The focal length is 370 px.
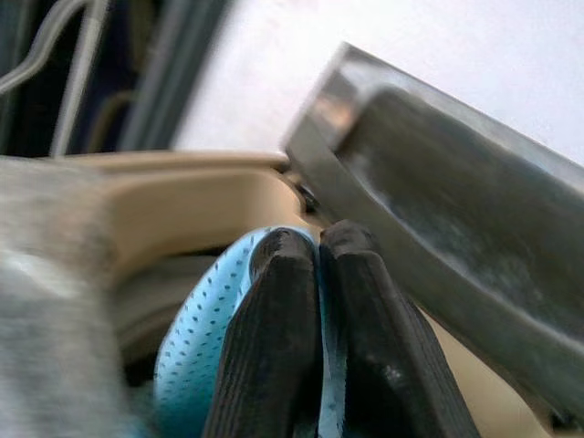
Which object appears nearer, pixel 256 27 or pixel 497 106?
pixel 497 106

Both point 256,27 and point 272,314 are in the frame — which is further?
point 256,27

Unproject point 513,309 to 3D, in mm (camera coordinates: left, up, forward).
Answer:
(-192, -83, 320)

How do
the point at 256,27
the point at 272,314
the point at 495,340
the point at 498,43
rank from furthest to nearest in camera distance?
1. the point at 256,27
2. the point at 498,43
3. the point at 495,340
4. the point at 272,314

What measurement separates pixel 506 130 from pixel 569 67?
147mm

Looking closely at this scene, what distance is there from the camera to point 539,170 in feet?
0.996

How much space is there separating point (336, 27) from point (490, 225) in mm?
368

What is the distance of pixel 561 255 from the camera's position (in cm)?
30.1

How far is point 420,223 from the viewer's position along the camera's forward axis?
356 mm

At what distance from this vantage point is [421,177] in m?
0.354

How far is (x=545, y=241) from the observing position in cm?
30.6

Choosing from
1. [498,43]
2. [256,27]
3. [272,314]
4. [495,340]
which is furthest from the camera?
[256,27]

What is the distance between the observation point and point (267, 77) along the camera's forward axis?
0.604 metres

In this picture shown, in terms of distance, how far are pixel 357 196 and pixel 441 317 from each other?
5.53 inches

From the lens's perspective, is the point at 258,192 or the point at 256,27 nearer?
the point at 258,192

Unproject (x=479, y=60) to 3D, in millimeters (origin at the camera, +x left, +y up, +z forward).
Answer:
(-222, 182, 436)

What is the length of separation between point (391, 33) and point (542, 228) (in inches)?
12.72

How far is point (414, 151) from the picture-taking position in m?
0.356

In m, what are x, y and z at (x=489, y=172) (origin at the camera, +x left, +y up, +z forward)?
(-0.173, 0.037, 0.323)

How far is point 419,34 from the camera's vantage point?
47.1 cm

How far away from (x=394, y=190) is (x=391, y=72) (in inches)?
4.72

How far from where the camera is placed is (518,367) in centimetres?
31.5

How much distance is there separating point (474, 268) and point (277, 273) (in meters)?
0.317
